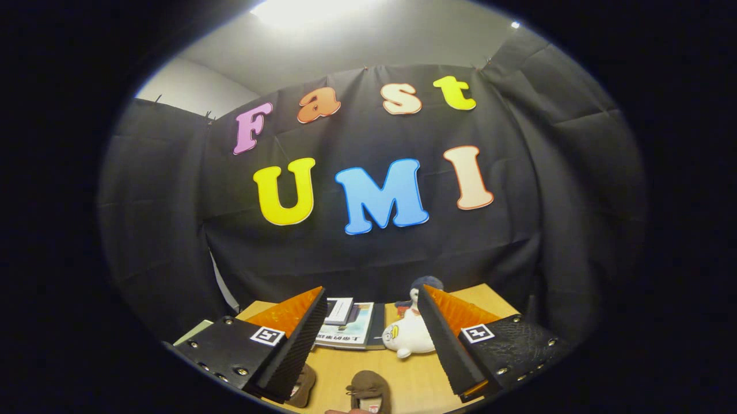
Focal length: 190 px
Prompt: The white plush toy at pixel (410, 333) or the spot at pixel (352, 222), farther from camera?
Response: the spot at pixel (352, 222)

Prompt: If you measured straight from the spot at pixel (410, 269) to the white plush toy at pixel (410, 333) with a ruler, what would you get?
Response: approx. 38.0 cm

Prompt: Which is closer to the camera if you compare the spot at pixel (323, 334) and the spot at pixel (334, 174)?
Response: the spot at pixel (323, 334)

Prompt: camera to the spot at pixel (386, 232) distance pls
Response: approx. 76.4 cm

